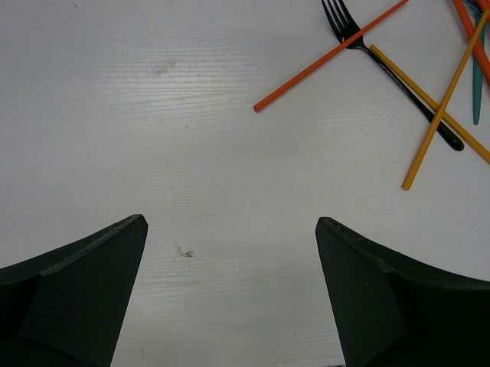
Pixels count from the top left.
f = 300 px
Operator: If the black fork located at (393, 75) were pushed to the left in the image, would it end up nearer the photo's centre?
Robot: yes
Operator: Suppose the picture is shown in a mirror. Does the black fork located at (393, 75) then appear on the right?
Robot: no
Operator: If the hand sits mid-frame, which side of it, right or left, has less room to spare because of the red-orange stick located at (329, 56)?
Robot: right
